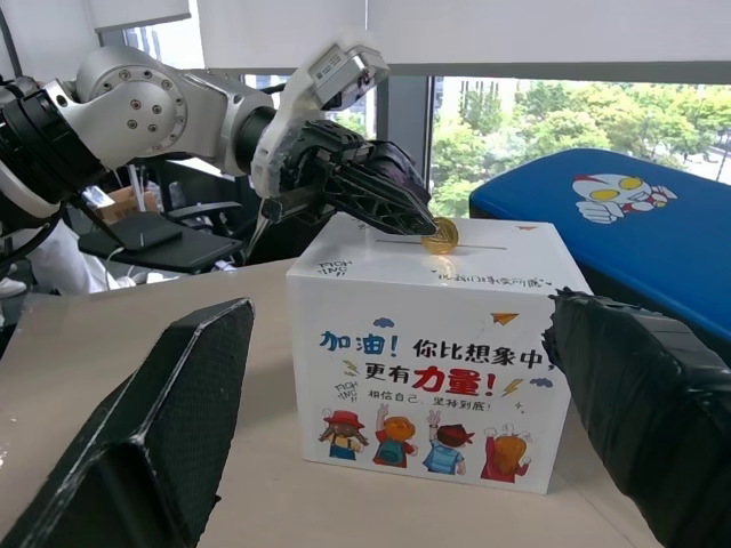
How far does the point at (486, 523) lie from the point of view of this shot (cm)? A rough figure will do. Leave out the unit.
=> 27
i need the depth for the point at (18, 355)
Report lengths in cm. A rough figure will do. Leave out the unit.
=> 44
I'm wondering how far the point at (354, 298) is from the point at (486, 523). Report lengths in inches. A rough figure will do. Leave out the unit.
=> 6
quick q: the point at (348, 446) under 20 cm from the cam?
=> no
